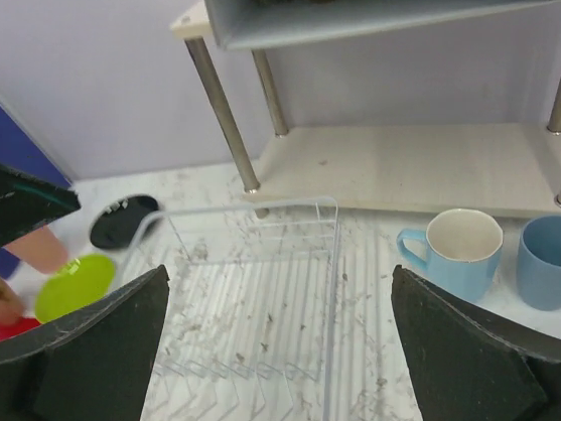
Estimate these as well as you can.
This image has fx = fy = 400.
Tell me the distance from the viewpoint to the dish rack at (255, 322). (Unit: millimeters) 568 millimeters
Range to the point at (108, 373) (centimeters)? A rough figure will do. 10 centimeters
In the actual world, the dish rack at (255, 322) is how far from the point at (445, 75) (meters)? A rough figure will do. 0.50 meters
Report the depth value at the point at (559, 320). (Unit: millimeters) 460 millimeters
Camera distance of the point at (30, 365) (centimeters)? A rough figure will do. 7 centimeters
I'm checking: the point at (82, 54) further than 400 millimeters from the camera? yes
